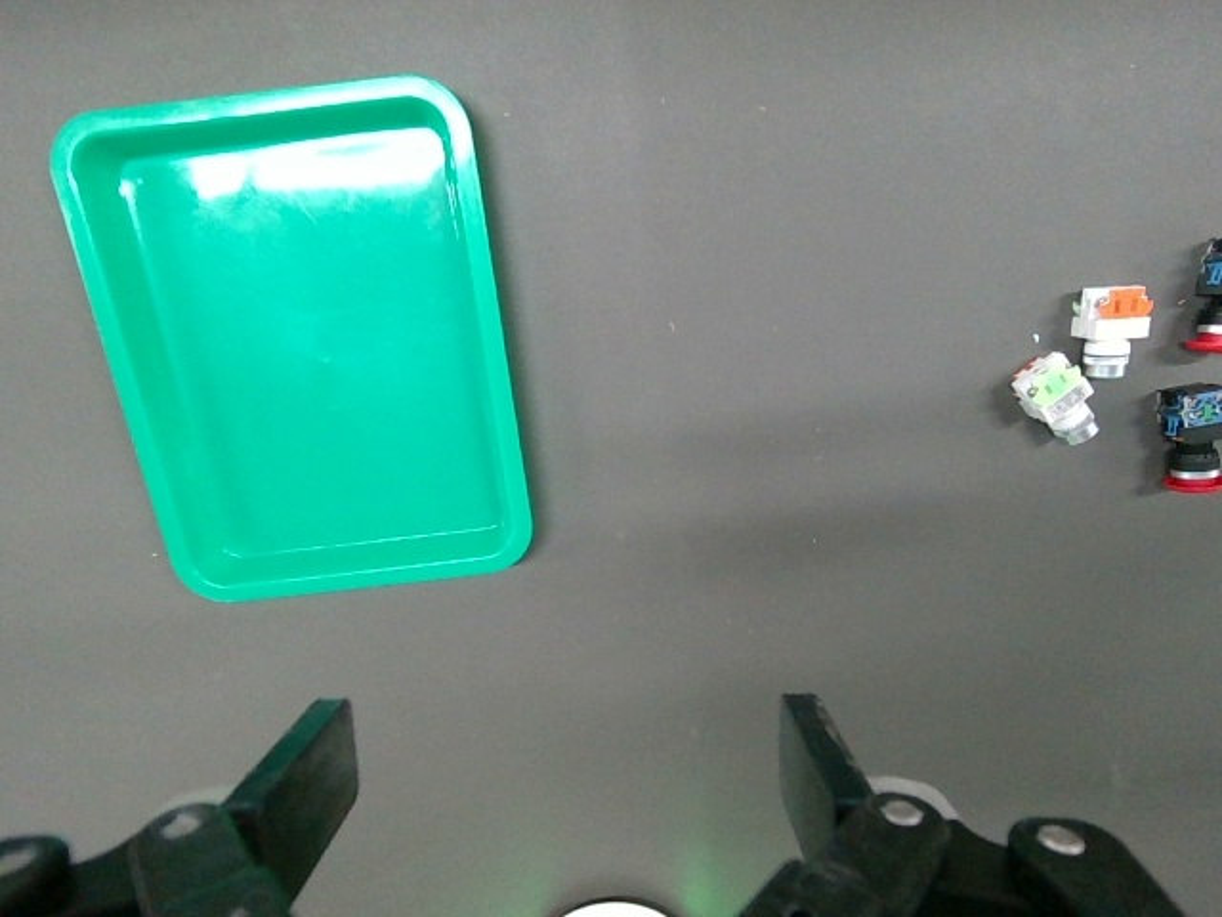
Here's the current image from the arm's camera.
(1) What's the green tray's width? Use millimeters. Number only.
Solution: 268
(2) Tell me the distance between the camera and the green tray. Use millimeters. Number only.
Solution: 518
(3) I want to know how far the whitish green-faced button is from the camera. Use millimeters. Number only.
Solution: 510
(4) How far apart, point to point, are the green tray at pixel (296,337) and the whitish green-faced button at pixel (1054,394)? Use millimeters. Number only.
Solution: 531
